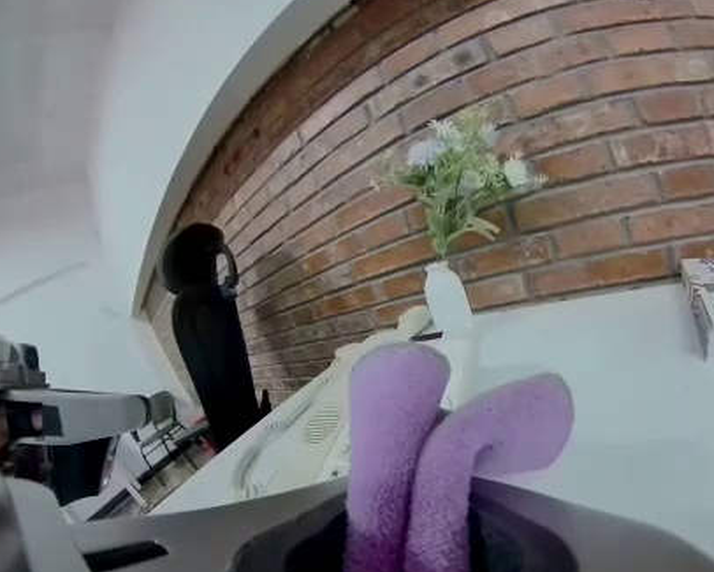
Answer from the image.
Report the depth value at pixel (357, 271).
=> 0.63 m
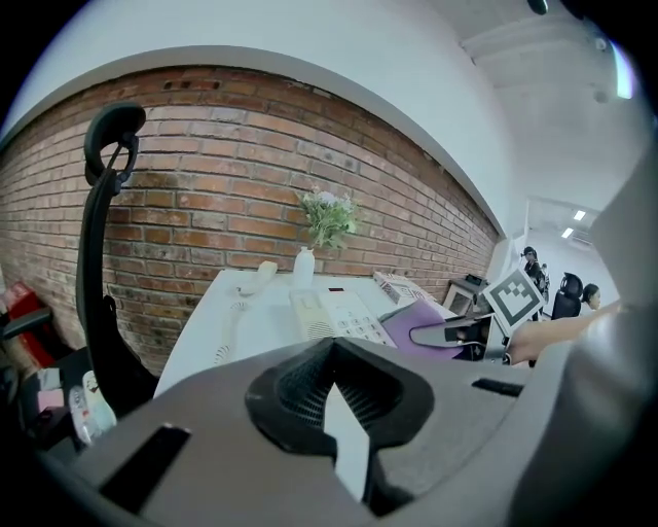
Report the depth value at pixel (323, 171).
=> 0.50 m
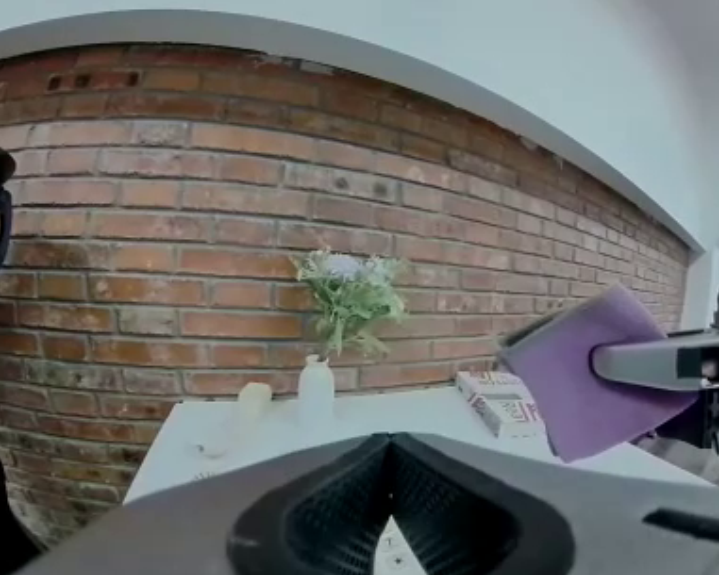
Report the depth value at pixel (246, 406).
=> 0.46 m
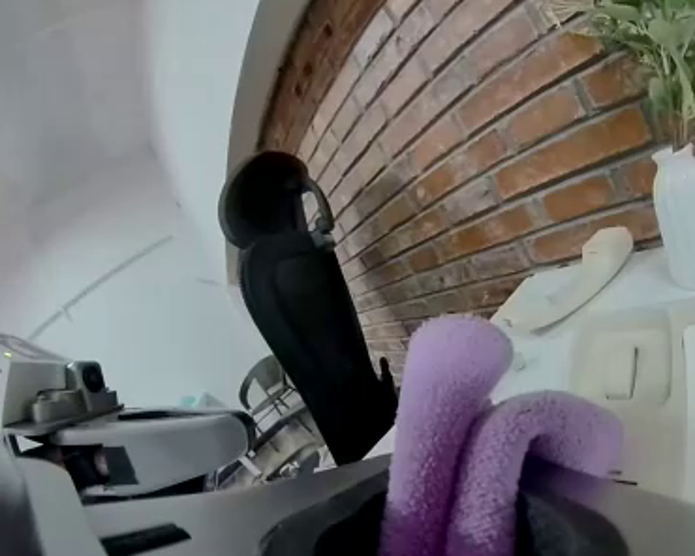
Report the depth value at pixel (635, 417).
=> 0.06 m
